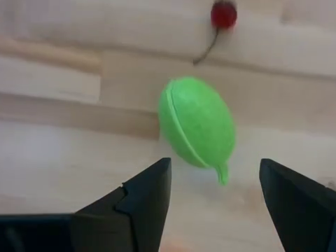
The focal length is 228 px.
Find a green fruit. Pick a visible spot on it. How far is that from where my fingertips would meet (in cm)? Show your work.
Where the fingertips would meet: at (216, 167), depth ≈ 11.0 cm
Green fruit: at (197, 122), depth ≈ 14.7 cm
Forward = object depth − fingertip depth = 14.7 − 11.0 = 3.7 cm
Right of the fingertips ≈ -0.9 cm
Down from the fingertips ≈ -2.2 cm
Straight-line distance = √(forward² + right² + down²) = √(3.7² + (-0.9)² + (-2.2)²) = 4.4 cm
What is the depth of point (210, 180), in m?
0.199
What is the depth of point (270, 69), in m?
0.188
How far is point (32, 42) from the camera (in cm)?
17.6
